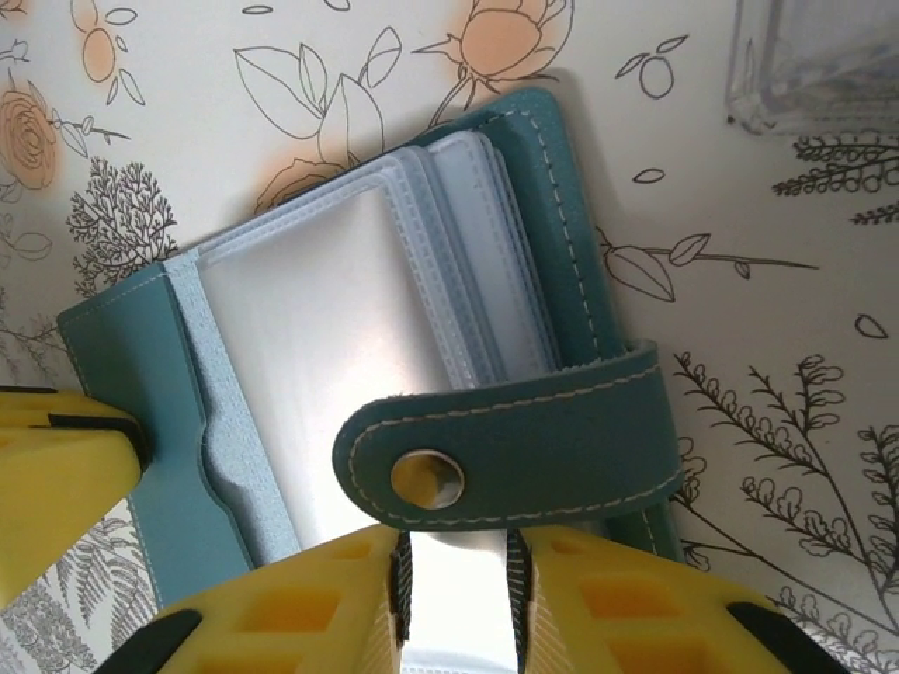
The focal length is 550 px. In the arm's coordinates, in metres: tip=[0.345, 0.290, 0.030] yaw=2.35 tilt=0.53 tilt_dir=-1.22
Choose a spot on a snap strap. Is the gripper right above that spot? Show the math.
Snap strap: pixel (534, 435)
Spot straight below the gripper: (487, 514)
Gap right in the image ≈ 0.016 m
Gap up in the image ≈ 0.026 m
Image right, in the arm's axes = (cos(yaw), sin(yaw)) = (cos(2.35), sin(2.35)) = (-0.703, 0.711)
Image up, in the arm's axes = (-sin(yaw), cos(yaw)) = (-0.711, -0.703)
Move = gap right × image right + gap up × image up = 0.016 × (-0.703, 0.711) + 0.026 × (-0.711, -0.703) = (-0.030, -0.007) m
New position = tip + move = (0.345, 0.290) + (-0.030, -0.007) = (0.315, 0.283) m
Length of the move = √((-0.030)² + (-0.007)²) = 0.031 m
Lined up (within 0.02 m)? 0.031 ≥ 0.02, so no
